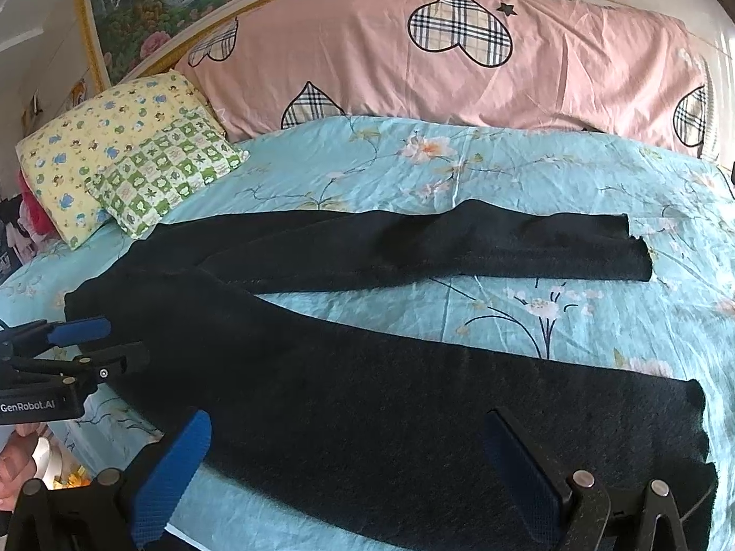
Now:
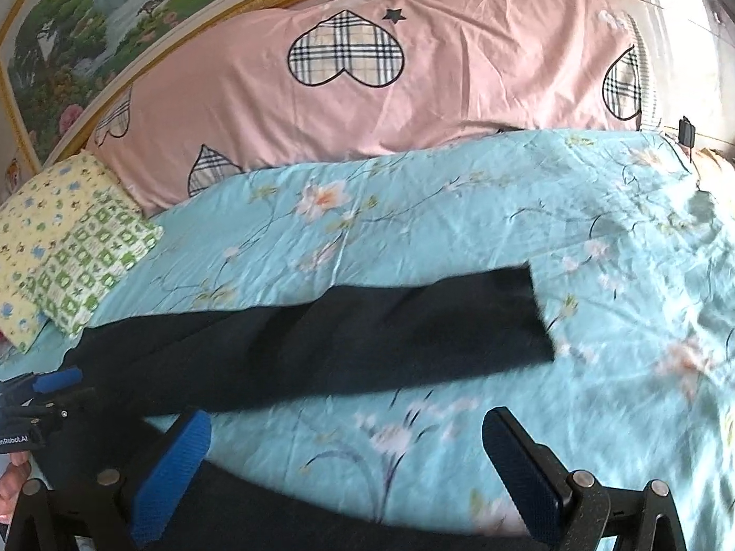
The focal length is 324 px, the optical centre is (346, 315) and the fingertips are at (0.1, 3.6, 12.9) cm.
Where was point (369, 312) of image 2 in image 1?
[501, 224]
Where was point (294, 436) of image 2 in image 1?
[447, 303]
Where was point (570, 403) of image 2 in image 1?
[665, 308]
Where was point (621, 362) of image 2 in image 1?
[692, 295]
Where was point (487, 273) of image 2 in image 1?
[594, 216]
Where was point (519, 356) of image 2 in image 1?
[629, 269]
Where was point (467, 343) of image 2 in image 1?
[590, 252]
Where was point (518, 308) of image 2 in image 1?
[622, 240]
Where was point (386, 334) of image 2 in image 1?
[521, 240]
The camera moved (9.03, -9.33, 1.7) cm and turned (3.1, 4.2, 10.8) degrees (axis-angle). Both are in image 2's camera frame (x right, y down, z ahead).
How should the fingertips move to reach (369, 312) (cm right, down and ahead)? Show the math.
Same point in image 1: (501, 224)
Lens distortion: too large to triangulate
Depth ≈ 25.9 cm
Right of the camera = (x - centre x) * depth / focal length = (369 - 346) * 25.9 / 324 = 1.8 cm
Down from the camera = (y - centre y) * depth / focal length = (312 - 315) * 25.9 / 324 = -0.2 cm
Offset = (right, down, depth) - fingertips = (1.8, -0.2, 25.9) - (0.1, 3.6, 12.9) = (1.7, -3.8, 13.0) cm
Between the fingers? no
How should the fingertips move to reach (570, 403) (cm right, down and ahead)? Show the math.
Same point in image 1: (665, 308)
Lens distortion: too large to triangulate
Depth ≈ 15.5 cm
Right of the camera ≈ 13.5 cm
Down from the camera ≈ 5.3 cm
Offset = (right, down, depth) - fingertips = (13.5, 5.3, 15.5) - (0.1, 3.6, 12.9) = (13.4, 1.7, 2.6) cm
Between the fingers? no
